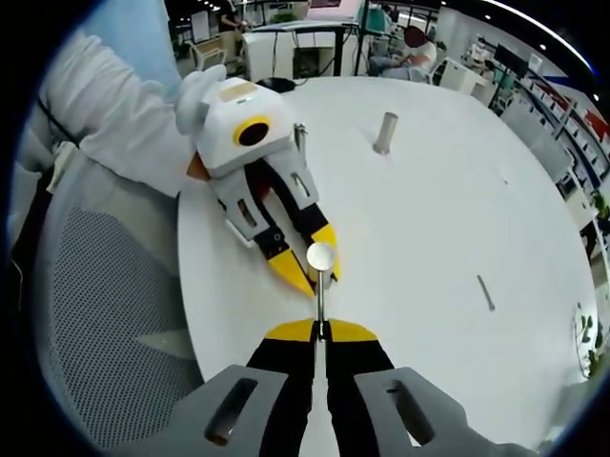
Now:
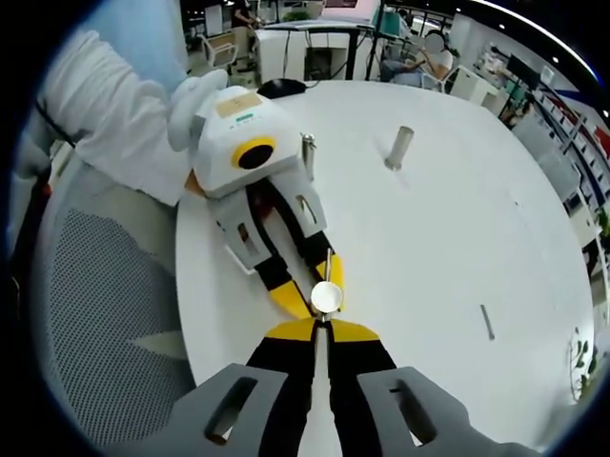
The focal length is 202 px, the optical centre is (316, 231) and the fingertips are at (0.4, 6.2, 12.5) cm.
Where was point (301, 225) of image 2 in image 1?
[296, 199]
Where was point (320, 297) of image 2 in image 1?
[315, 255]
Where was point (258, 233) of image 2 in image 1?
[257, 207]
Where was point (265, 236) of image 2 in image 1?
[263, 210]
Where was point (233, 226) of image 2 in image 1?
[233, 202]
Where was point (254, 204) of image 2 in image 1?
[252, 184]
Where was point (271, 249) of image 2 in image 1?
[269, 221]
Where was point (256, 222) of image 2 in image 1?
[255, 198]
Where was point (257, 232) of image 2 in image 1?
[256, 206]
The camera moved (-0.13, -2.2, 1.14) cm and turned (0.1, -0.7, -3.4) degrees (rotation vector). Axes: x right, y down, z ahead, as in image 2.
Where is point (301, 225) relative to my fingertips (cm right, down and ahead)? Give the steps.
Match in image 1: (296, 199)
Lens distortion: small
Without the rotation = (296, 199) rotated by (-0.1, 0.7, 3.4) degrees = (300, 198)
Parallax in y = 198 - 225 = -27 px
Pixels from centre = 198 - 231 = -33 px
Depth = (focal length * move down - pixels from centre * move ahead) / parallax = (202 * (-2.2) - (-33) * 1.14) / (-27) = (-444.4 - (-37.62)) / (-27) = -406.78 / (-27) = 15.1 cm
Right of the camera = (x - centre x) * depth / focal length = (301 - 316) * 15.1 / 202 = -1.1 cm
Down from the camera = (y - centre y) * depth / focal length = (225 - 231) * 15.1 / 202 = -0.4 cm
From the fingertips = (right, down, depth) - fingertips = (-1.1, -0.4, 15.1) - (0.4, 6.2, 12.5) = (-1.5, -6.6, 2.6) cm
If I closed now, would that point be between the fingertips? no
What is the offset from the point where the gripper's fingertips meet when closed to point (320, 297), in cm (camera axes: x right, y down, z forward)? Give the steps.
Match in image 1: (315, 255)
Lens distortion: small
Without the rotation = (315, 255) rotated by (-0.1, 0.7, 3.4) degrees = (316, 255)
Parallax in y = 255 - 297 = -42 px
Pixels from centre = 255 - 231 = 24 px
Depth = (focal length * move down - pixels from centre * move ahead) / parallax = (202 * (-2.2) - 24 * 1.14) / (-42) = (-444.4 - 27.36) / (-42) = -471.76 / (-42) = 11.2 cm
Right of the camera ≈ 0.3 cm
Down from the camera ≈ 3.8 cm
From the fingertips = (right, down, depth) - fingertips = (0.3, 3.8, 11.2) - (0.4, 6.2, 12.5) = (-0.1, -2.4, -1.3) cm
If I closed now, would that point be between the fingertips? no
